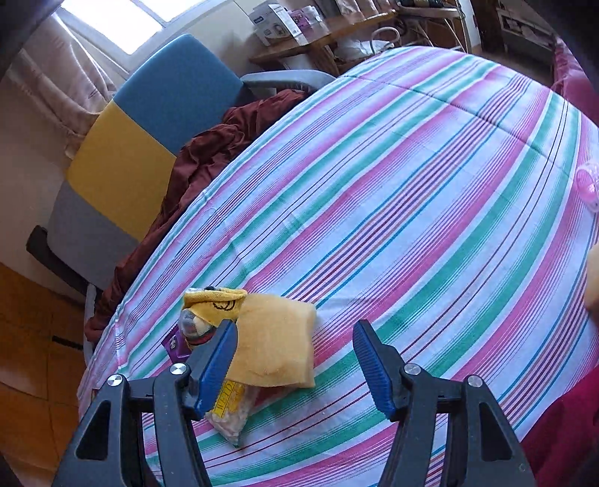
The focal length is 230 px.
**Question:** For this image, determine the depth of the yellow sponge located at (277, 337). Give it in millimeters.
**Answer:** 147 millimeters

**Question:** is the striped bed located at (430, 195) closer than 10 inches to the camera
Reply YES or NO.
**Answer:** YES

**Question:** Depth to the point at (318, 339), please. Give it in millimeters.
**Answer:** 173 millimeters

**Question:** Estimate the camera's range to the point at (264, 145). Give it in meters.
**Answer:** 0.326 meters

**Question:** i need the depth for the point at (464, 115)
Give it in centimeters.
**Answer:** 17.4 centimeters

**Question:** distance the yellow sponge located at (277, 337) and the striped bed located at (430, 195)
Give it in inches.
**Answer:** 6.7 inches

